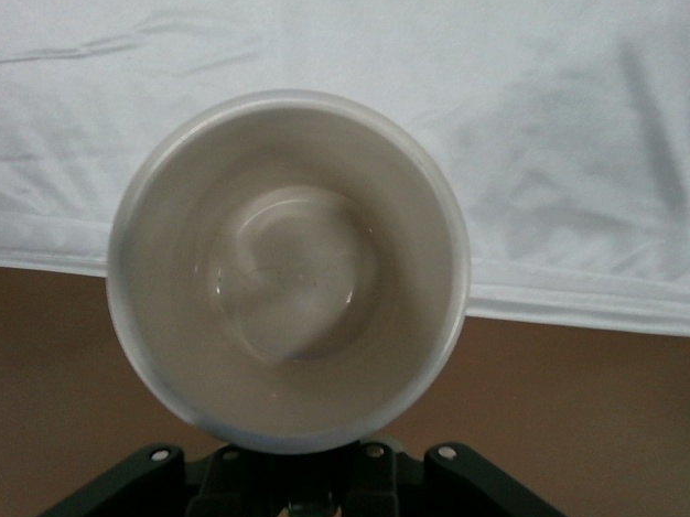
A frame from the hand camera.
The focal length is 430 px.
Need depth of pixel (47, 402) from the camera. That's 37.8 cm.
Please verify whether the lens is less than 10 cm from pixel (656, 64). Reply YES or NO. NO.
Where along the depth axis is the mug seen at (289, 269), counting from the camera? About 16.2 cm.
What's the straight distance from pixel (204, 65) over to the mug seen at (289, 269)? Roughly 18.4 cm in a straight line.
